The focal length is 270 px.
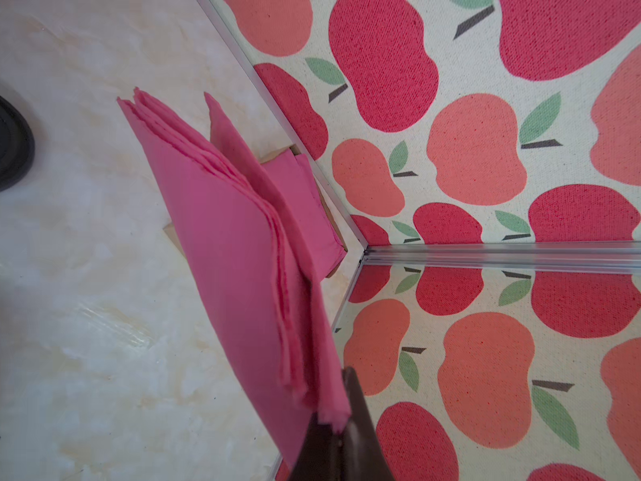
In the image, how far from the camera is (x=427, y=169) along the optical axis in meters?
0.454

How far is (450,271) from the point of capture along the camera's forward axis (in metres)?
0.551

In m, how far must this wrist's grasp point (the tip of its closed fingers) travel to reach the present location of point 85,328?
0.312

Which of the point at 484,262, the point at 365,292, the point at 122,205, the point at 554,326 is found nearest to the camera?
the point at 122,205

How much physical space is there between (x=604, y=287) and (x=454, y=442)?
12.33 inches

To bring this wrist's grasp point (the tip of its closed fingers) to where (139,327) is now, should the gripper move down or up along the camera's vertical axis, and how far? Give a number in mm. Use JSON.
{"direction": "down", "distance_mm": 45}

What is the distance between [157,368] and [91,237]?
155 mm

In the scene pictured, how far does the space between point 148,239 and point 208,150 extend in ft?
0.852

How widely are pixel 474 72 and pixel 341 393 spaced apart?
15.46 inches

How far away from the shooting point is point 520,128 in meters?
0.343

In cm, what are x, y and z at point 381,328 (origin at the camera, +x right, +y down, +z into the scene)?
(12.9, 17.0, 56.0)

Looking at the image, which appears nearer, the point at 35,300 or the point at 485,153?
the point at 35,300

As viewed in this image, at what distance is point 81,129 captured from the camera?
288 millimetres

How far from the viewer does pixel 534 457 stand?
0.324m

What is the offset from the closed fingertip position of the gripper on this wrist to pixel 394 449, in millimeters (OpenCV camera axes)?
(108, 251, 320)

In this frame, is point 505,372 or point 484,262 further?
point 484,262

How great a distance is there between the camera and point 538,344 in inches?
15.33

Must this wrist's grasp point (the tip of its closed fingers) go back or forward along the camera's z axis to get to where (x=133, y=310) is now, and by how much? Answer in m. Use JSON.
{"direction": "forward", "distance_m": 0.223}

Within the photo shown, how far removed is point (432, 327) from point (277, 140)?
16.74 inches

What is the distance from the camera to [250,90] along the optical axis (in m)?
0.428

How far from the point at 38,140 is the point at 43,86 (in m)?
0.049

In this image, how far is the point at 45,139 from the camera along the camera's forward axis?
0.886ft

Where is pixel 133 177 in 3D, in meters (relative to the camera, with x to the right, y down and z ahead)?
(-0.211, -0.068, 0.319)

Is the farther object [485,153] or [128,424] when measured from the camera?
[485,153]

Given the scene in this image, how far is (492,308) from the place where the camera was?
458 millimetres

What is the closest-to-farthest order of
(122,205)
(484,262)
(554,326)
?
(122,205) < (554,326) < (484,262)

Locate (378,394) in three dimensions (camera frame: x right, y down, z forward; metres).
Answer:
(0.105, 0.253, 0.481)
